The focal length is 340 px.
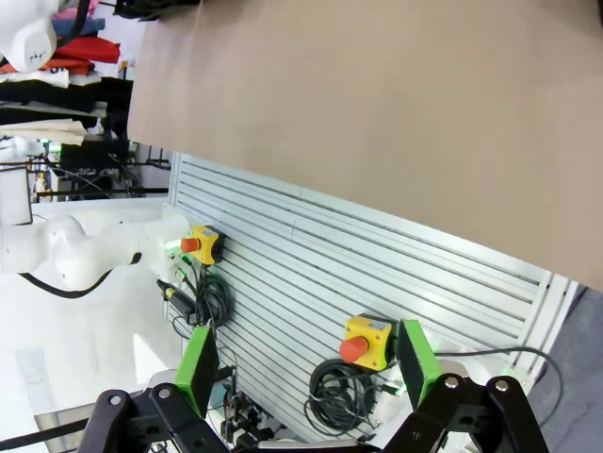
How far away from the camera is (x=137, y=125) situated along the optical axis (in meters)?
0.867

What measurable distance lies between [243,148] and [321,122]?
0.563 ft

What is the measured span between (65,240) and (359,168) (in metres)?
0.658

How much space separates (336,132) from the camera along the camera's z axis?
46.2cm

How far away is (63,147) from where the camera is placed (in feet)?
7.740

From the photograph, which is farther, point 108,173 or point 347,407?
point 108,173

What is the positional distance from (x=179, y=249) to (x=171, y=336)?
51.0 cm

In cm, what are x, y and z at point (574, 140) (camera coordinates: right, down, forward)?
(28.9, -9.8, 27.1)

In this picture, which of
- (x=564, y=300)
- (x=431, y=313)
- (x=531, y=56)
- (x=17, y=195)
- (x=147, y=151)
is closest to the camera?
(x=531, y=56)

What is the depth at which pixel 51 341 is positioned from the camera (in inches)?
39.39

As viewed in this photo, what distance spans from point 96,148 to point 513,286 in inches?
124.86

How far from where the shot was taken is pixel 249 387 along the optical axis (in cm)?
87.2

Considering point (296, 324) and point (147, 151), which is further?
point (147, 151)

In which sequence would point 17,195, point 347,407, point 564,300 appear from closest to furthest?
point 564,300, point 347,407, point 17,195

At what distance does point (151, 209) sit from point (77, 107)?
97.8 cm

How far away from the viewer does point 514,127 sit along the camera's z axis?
313 millimetres

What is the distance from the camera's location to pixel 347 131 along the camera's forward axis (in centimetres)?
45.1

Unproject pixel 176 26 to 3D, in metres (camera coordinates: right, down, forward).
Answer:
(-0.314, -0.516, 0.711)

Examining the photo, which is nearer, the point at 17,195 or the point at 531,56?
the point at 531,56

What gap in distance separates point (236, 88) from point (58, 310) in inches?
40.83

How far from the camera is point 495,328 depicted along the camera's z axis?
1.521 feet

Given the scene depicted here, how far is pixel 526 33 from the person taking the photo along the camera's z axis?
281mm

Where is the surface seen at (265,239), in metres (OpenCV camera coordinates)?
(-0.083, 0.014, 0.772)
